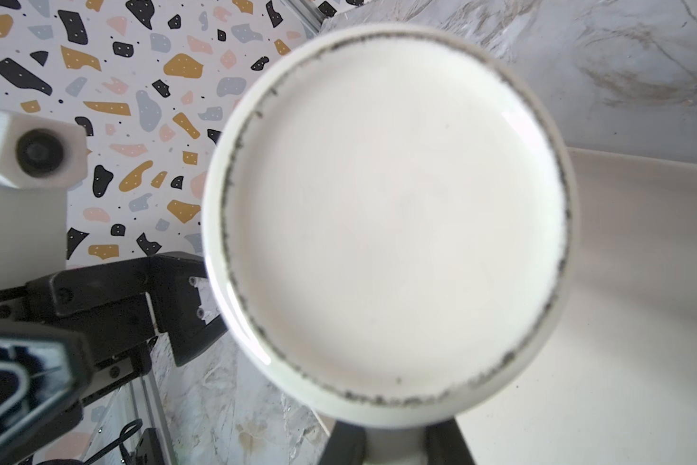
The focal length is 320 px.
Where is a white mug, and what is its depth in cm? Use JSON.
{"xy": [391, 199], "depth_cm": 6.4}
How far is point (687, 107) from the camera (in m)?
0.208
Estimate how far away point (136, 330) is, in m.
0.189
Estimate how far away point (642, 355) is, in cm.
17.3
